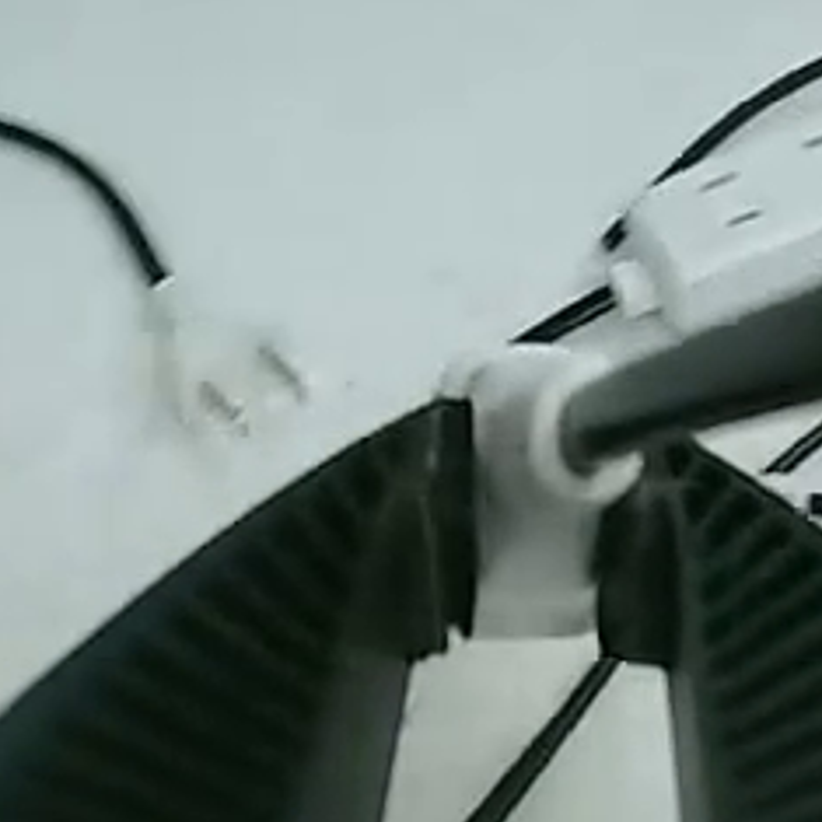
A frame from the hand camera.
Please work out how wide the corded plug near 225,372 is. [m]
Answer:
0.020
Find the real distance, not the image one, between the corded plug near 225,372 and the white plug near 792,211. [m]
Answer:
0.110
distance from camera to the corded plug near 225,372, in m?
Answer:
0.296
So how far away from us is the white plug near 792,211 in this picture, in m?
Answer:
0.291
